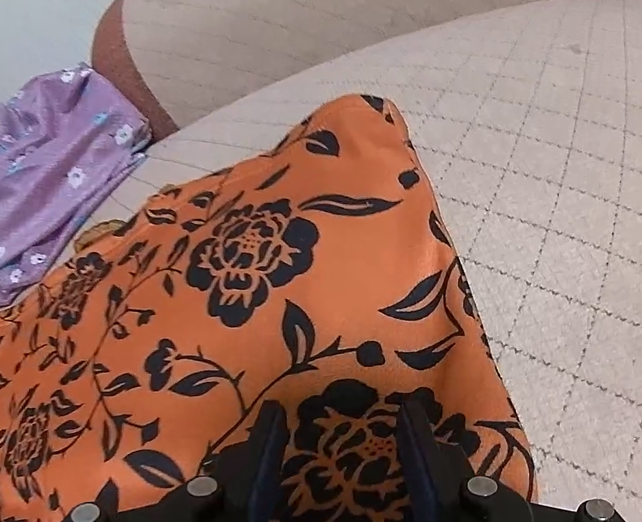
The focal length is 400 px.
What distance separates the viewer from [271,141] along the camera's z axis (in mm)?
329

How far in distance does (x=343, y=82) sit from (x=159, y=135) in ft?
0.89

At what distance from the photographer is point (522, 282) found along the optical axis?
0.553ft

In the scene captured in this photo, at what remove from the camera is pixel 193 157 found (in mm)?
383

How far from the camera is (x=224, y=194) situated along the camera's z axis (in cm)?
25.5

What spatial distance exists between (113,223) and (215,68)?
24.0 cm

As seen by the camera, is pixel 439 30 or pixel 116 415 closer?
pixel 116 415

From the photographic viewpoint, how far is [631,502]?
3.61 inches

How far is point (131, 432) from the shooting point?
0.17 metres

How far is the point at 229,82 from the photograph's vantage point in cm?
45.7

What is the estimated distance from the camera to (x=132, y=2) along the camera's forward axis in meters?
0.42

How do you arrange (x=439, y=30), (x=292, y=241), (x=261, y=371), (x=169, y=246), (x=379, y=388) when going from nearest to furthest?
1. (x=379, y=388)
2. (x=261, y=371)
3. (x=292, y=241)
4. (x=169, y=246)
5. (x=439, y=30)

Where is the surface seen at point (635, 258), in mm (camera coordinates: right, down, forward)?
(150, -6, 148)

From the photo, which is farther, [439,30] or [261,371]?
[439,30]

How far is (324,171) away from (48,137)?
442mm

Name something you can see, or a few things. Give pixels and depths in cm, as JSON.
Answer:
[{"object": "orange garment", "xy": [226, 315], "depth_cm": 19.0}, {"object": "purple garment", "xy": [31, 198], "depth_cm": 39.2}]

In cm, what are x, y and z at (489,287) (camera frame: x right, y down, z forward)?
(7.9, 1.1, 17.5)

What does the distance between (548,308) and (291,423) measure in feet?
0.40
